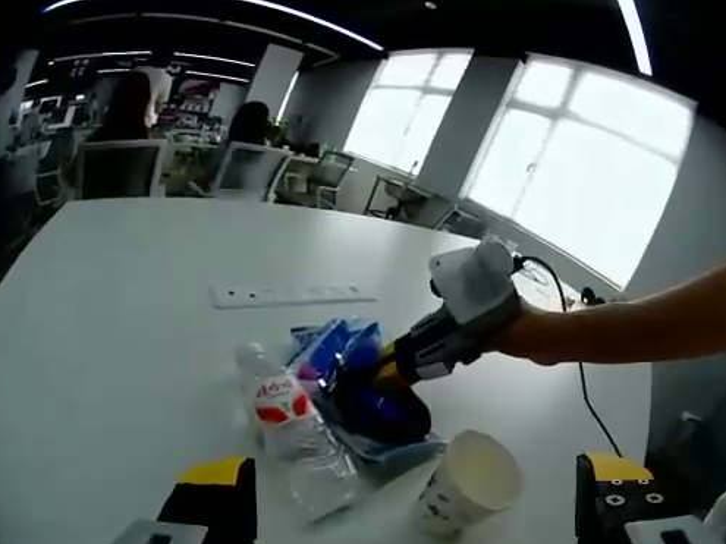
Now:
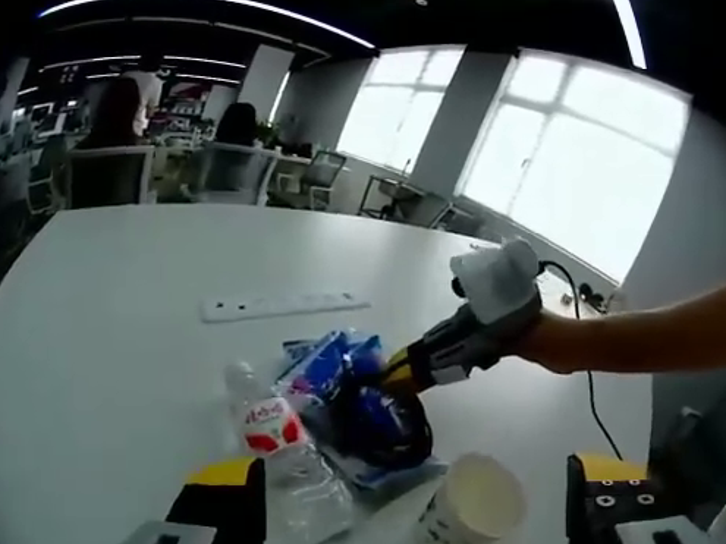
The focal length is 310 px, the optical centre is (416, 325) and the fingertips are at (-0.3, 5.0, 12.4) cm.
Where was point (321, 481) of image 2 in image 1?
[328, 452]
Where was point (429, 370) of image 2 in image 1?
[414, 366]
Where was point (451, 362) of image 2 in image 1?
[434, 360]
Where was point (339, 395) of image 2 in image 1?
[337, 385]
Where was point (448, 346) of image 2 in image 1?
[429, 345]
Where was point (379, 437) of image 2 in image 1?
[377, 420]
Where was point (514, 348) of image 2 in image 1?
[491, 344]
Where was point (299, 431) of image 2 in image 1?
[308, 405]
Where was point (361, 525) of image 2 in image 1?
[365, 499]
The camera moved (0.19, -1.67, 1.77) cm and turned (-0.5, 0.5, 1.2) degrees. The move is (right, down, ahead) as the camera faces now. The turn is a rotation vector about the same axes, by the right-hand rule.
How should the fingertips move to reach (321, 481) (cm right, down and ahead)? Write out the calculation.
Same point in image 1: (328, 452)
Lens distortion: too large to triangulate
Depth ≈ 19.7 cm
Right of the camera ≈ -6.8 cm
Down from the camera ≈ 11.3 cm
From the fingertips = (right, down, depth) - fingertips = (-6.8, 11.3, 19.7) - (-0.3, 5.0, 12.4) = (-6.5, 6.3, 7.3) cm
Between the fingers? no
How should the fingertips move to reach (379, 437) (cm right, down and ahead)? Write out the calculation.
Same point in image 1: (377, 420)
Lens distortion: too large to triangulate
Depth ≈ 27.0 cm
Right of the camera ≈ -3.4 cm
Down from the camera ≈ 10.3 cm
From the fingertips = (right, down, depth) - fingertips = (-3.4, 10.3, 27.0) - (-0.3, 5.0, 12.4) = (-3.1, 5.3, 14.6) cm
Between the fingers? no
